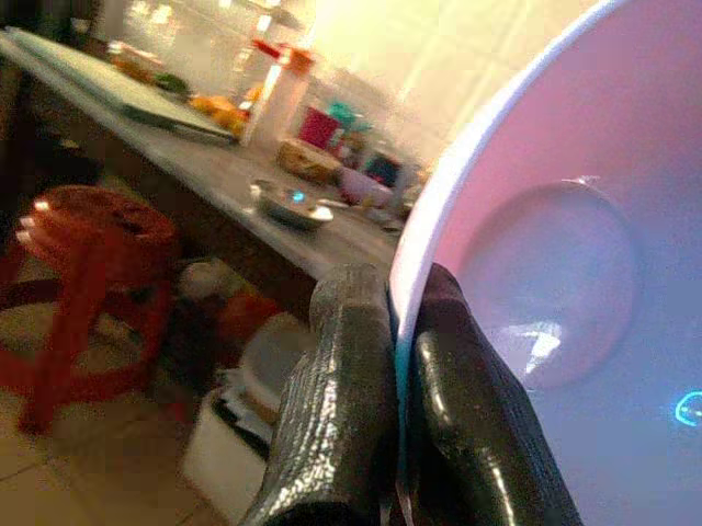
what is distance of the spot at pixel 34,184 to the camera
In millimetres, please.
The depth is 920 millimetres.
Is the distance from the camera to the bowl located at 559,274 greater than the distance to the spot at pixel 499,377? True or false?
true
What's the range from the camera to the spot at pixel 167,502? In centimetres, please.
It's roughly 92.0 centimetres from the lens.
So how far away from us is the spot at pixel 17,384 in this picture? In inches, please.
Approximately 36.5 inches.
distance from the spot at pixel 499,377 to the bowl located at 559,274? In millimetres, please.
Estimated: 83 millimetres.
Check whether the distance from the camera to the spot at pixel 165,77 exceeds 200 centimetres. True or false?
false
